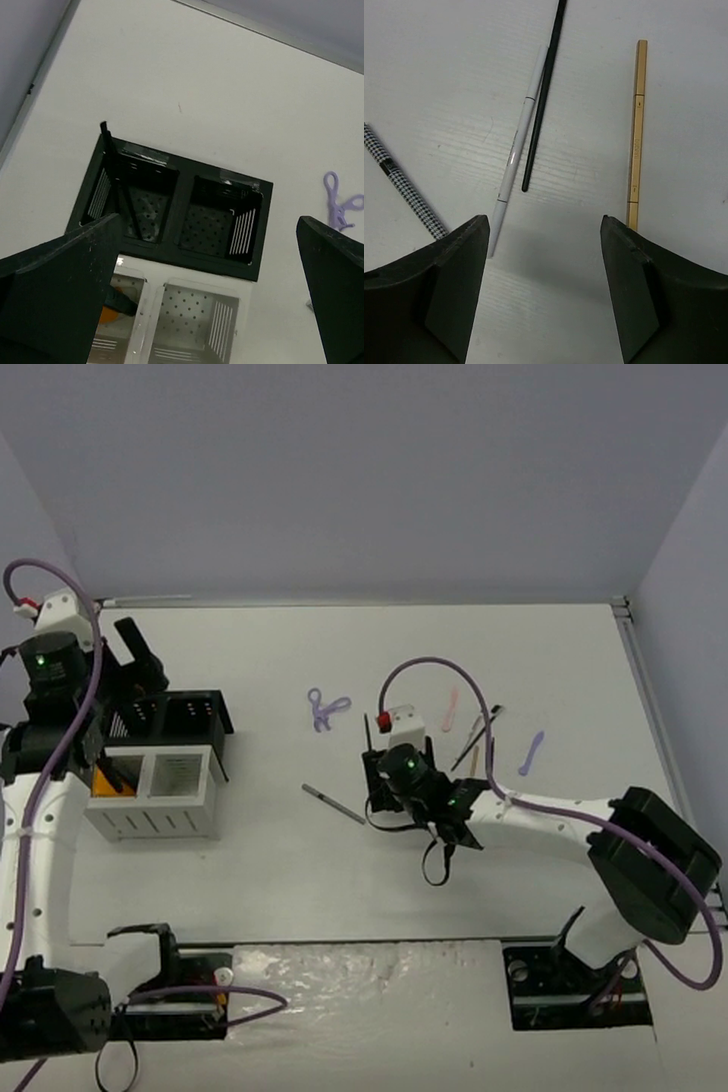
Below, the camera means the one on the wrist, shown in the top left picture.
In the photo, the organizer at (182, 163) is found to the left of the gripper.
Measured along the approach axis, the fingertips are short of the organizer at (182, 163) by 12.7 cm.
